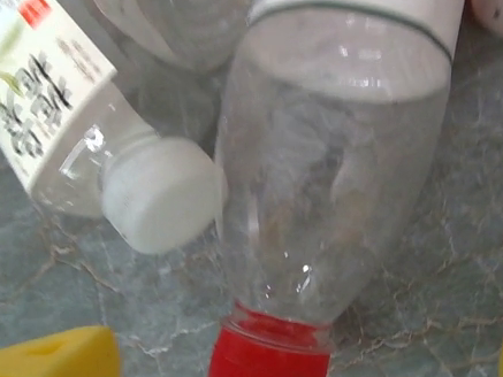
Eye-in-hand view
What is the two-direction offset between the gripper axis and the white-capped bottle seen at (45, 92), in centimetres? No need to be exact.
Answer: It's 9 centimetres left and 3 centimetres up in the gripper's frame.
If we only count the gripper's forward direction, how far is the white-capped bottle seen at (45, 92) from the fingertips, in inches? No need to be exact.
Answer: 3 inches.
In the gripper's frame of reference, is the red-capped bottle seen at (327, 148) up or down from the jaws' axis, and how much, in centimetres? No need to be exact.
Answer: The gripper's vertical error to the red-capped bottle seen at (327, 148), expressed in its own frame, is 3 centimetres up.
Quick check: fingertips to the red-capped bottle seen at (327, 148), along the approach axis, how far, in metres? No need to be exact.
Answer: Approximately 0.04 metres.
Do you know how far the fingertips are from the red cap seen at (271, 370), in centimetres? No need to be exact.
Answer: Something like 2 centimetres.
